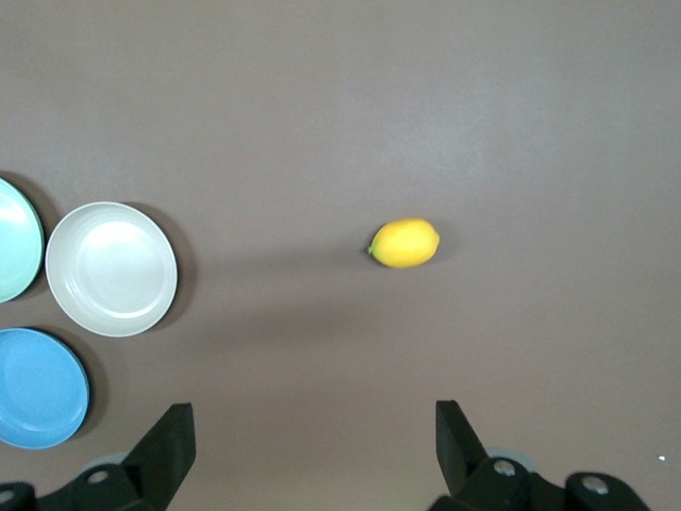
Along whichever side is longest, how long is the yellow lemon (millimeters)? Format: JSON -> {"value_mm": 95}
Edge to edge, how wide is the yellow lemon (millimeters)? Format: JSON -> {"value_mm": 60}
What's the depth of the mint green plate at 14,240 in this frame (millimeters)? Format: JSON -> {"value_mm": 613}
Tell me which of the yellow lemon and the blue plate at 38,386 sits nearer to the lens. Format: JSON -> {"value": "yellow lemon"}
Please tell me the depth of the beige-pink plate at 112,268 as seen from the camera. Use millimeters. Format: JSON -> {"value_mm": 606}
